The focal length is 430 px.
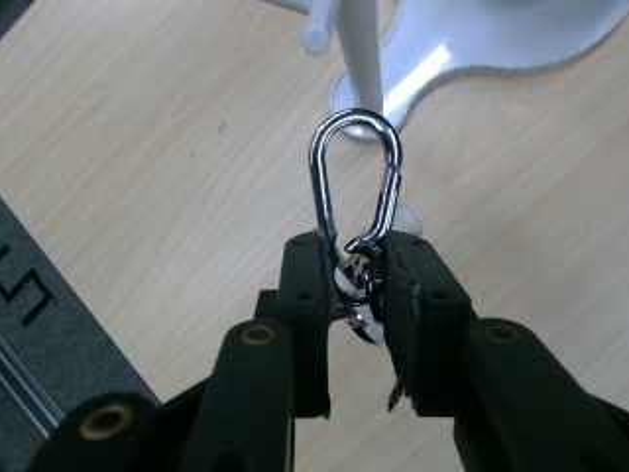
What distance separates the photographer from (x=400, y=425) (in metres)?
0.320

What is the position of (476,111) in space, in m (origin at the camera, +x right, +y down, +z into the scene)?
(0.120, -0.092, 0.312)

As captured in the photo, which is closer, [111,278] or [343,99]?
[343,99]

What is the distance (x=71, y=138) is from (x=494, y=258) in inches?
14.40

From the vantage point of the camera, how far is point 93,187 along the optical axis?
37.2 cm

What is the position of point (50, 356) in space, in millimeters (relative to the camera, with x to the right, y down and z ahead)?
(-725, 332, 1173)

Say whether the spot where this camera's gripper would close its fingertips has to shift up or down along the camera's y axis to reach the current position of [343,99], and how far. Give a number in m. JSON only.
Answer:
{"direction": "up", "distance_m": 0.112}

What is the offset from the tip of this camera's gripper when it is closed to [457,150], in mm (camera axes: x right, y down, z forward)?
(94, -71, 201)

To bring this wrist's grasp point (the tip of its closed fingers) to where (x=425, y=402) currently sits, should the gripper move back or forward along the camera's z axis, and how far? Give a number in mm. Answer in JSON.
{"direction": "back", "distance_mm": 33}

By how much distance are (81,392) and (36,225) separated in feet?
3.149

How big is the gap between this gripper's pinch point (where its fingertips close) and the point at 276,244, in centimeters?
23.0

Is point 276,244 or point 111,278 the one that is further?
point 111,278

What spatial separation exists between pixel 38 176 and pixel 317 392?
1.319 feet

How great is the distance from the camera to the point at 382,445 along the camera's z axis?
32.2 centimetres

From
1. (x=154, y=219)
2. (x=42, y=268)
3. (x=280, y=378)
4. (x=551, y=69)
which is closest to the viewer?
(x=280, y=378)

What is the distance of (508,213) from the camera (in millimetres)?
307

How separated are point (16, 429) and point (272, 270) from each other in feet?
4.174

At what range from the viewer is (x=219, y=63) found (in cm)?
35.1

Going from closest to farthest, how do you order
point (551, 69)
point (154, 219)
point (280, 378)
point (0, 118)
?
1. point (280, 378)
2. point (551, 69)
3. point (154, 219)
4. point (0, 118)

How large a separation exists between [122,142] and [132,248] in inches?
3.60

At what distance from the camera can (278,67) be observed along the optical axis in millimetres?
342

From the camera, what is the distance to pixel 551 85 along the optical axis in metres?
0.303

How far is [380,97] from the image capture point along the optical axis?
26.2cm

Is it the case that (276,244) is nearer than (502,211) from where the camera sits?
No

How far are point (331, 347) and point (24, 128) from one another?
335 mm

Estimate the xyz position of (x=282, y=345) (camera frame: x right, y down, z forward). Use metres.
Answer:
(-0.005, 0.018, 0.070)

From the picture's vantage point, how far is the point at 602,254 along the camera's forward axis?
0.296 m
